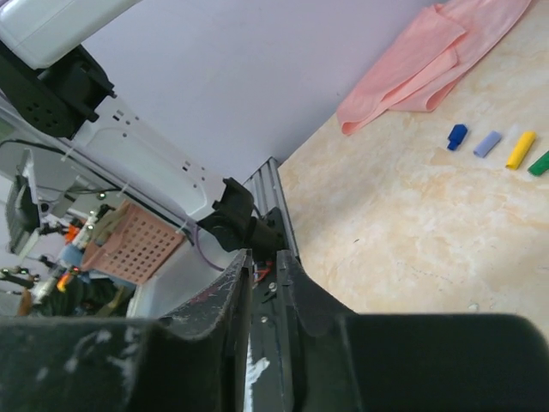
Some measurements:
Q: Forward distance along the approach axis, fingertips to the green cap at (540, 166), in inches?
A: 5.9
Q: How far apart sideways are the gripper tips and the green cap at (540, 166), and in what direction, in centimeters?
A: 25.6 right
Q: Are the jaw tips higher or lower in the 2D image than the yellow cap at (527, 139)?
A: lower
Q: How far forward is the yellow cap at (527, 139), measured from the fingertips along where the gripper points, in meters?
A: 0.190
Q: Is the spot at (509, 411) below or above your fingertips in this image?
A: below
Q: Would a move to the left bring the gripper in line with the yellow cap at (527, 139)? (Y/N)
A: N
